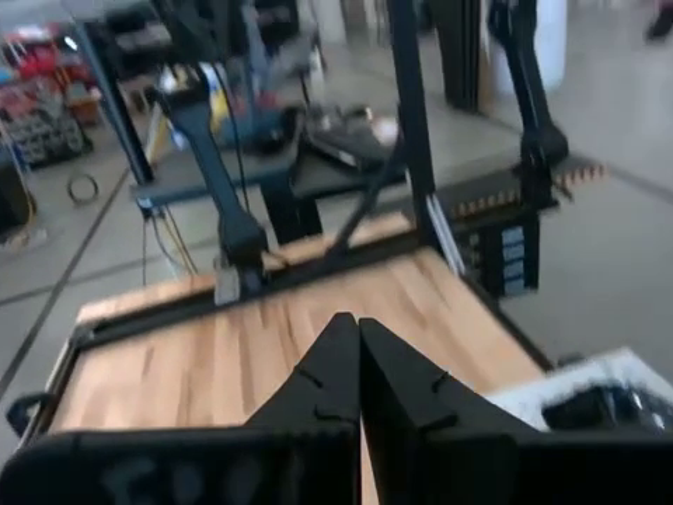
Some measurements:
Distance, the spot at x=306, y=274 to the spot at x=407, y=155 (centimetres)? 29.9 cm
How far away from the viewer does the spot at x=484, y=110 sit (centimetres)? 419.5 cm
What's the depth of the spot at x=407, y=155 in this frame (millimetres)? 795 mm
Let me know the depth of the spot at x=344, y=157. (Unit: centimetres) 124.5 cm
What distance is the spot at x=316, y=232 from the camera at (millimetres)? 1265 mm
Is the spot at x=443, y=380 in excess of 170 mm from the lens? nope
